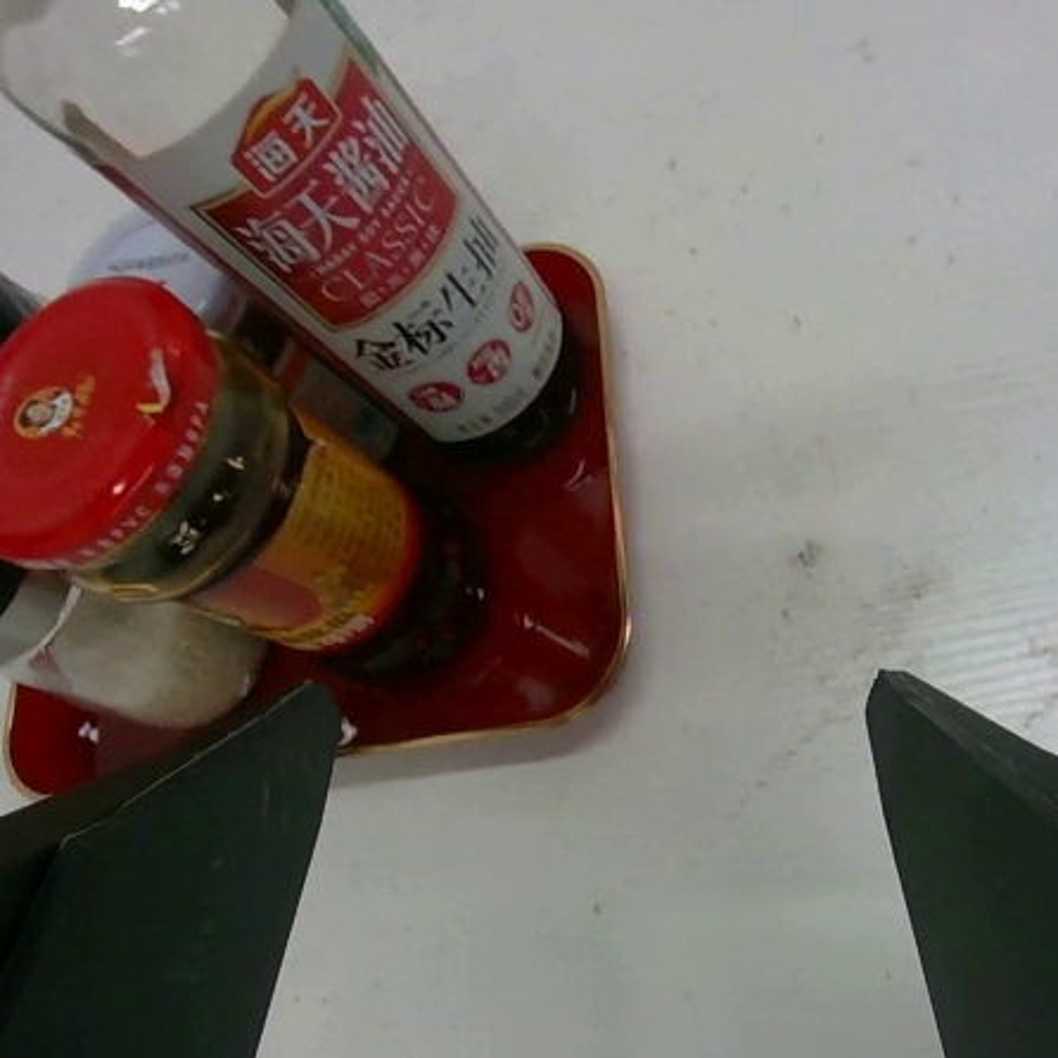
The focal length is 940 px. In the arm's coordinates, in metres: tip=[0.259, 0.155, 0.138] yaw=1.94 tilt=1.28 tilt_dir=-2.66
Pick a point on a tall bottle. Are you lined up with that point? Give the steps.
Tall bottle: pixel (250, 119)
Where the gripper would land if lowered vertically: (773, 802)
Error right in the image ≈ -0.060 m
Error up in the image ≈ 0.114 m
Image right, in the arm's axes = (cos(yaw), sin(yaw)) = (cos(1.94), sin(1.94)) = (-0.361, 0.933)
Image up, in the arm's axes = (-sin(yaw), cos(yaw)) = (-0.933, -0.361)
Move = error right * image right + error up * image up = -0.060 * (-0.361, 0.933) + 0.114 * (-0.933, -0.361) = (-0.085, -0.097) m
New position = tip + move = (0.259, 0.155) + (-0.085, -0.097) = (0.174, 0.058) m
Length of the move = sqrt((-0.085)^2 + (-0.097)^2) = 0.129 m
Lined up (within 0.02 m)? 0.129 >= 0.02, so no
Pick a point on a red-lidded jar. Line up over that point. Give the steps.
Red-lidded jar: pixel (134, 456)
Where the gripper would land if lowered vertically: (773, 802)
Error right in the image ≈ -0.091 m
Error up in the image ≈ 0.053 m
Image right, in the arm's axes = (cos(yaw), sin(yaw)) = (cos(1.94), sin(1.94)) = (-0.361, 0.933)
Image up, in the arm's axes = (-sin(yaw), cos(yaw)) = (-0.933, -0.361)
Move = error right * image right + error up * image up = -0.091 * (-0.361, 0.933) + 0.053 * (-0.933, -0.361) = (-0.017, -0.104) m
New position = tip + move = (0.259, 0.155) + (-0.017, -0.104) = (0.242, 0.051) m
Length of the move = sqrt((-0.017)^2 + (-0.104)^2) = 0.105 m
Lined up to begin with (within 0.02 m)? 0.105 >= 0.02, so no
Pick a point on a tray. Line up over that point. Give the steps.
Tray: pixel (544, 658)
Where the gripper would land if lowered vertically: (773, 802)
Error right in the image ≈ -0.065 m
Error up in the image ≈ 0.046 m
Image right, in the arm's axes = (cos(yaw), sin(yaw)) = (cos(1.94), sin(1.94)) = (-0.361, 0.933)
Image up, in the arm's axes = (-sin(yaw), cos(yaw)) = (-0.933, -0.361)
Move = error right * image right + error up * image up = -0.065 * (-0.361, 0.933) + 0.046 * (-0.933, -0.361) = (-0.019, -0.077) m
New position = tip + move = (0.259, 0.155) + (-0.019, -0.077) = (0.240, 0.078) m
Length of the move = sqrt((-0.019)^2 + (-0.077)^2) = 0.079 m
Lined up to begin with (within 0.02 m)? 0.079 >= 0.02, so no
